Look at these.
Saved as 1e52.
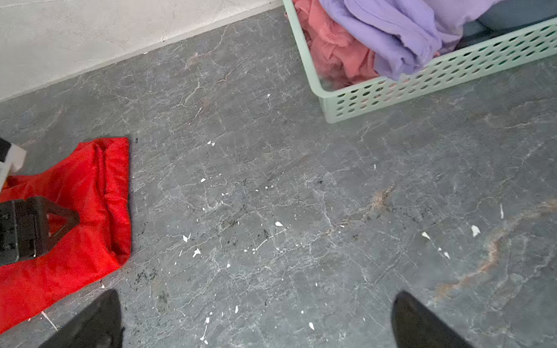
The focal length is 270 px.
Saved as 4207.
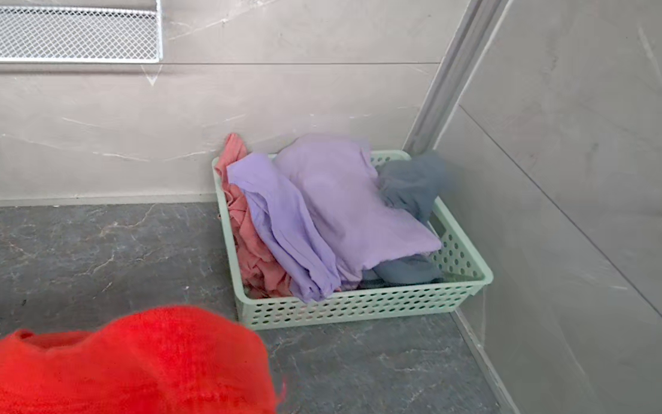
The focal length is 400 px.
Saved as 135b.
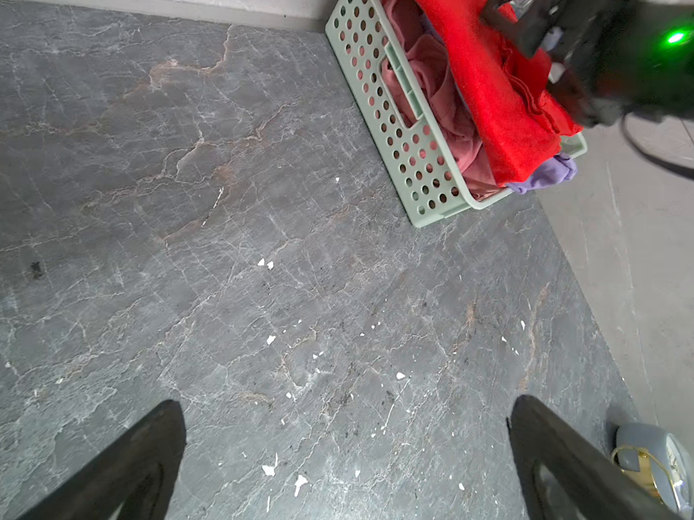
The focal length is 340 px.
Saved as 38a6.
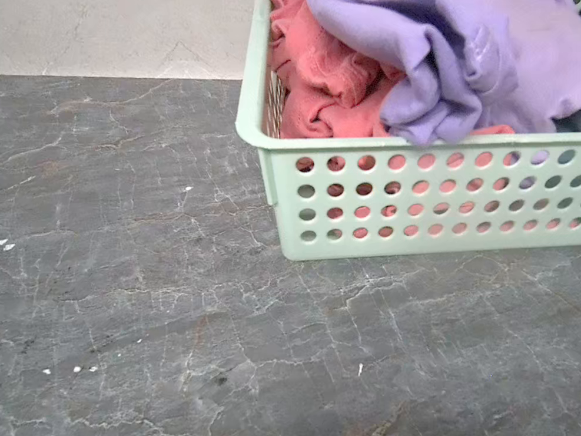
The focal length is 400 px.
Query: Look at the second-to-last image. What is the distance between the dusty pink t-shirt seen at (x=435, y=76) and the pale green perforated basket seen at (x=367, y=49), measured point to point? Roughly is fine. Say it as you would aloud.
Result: Seven centimetres.
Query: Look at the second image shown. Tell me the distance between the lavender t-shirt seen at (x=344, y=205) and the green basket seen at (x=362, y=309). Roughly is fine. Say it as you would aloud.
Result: Fourteen centimetres.
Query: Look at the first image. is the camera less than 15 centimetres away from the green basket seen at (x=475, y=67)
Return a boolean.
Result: False
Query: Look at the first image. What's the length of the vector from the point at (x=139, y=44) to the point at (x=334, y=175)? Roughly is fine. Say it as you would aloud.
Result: Forty-four centimetres.
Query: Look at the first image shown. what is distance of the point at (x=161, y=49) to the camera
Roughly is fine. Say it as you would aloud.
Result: Forty-seven centimetres.
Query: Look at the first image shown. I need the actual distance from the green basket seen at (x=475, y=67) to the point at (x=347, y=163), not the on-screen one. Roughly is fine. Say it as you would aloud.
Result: Eighteen centimetres.
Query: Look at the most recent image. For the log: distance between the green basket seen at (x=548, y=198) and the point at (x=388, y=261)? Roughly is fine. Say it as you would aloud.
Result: Ten centimetres.
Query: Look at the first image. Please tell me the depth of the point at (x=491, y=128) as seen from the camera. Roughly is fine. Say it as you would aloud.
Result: Thirty-three centimetres.
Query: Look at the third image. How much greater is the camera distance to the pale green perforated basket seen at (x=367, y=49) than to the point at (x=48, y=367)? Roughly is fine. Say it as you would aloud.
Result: Thirteen centimetres.
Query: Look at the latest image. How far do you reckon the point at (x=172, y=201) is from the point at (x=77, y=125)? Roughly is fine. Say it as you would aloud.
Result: Thirteen centimetres.
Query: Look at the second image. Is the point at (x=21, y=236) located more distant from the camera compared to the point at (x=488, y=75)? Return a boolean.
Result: False
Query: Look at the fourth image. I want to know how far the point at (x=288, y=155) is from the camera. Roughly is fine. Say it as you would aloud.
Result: Nineteen centimetres.
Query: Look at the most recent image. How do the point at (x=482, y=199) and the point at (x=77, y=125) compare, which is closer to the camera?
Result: The point at (x=482, y=199).
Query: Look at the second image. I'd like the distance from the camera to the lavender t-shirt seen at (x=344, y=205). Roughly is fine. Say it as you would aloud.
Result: Sixty-one centimetres.
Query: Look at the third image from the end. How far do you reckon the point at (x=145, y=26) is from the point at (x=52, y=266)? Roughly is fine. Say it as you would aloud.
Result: Thirty-four centimetres.
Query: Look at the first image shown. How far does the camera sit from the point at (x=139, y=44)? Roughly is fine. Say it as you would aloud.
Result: Fifty centimetres.
